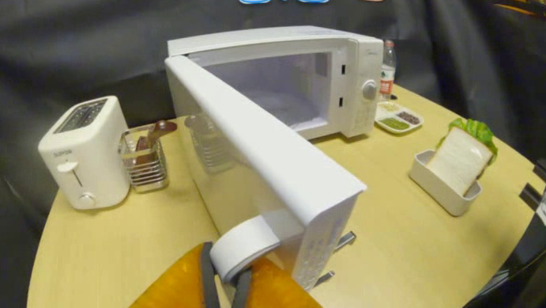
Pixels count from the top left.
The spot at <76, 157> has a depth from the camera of 0.318 m.
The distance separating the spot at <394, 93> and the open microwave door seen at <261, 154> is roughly 0.970 m.
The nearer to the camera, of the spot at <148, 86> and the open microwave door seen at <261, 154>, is the open microwave door seen at <261, 154>.
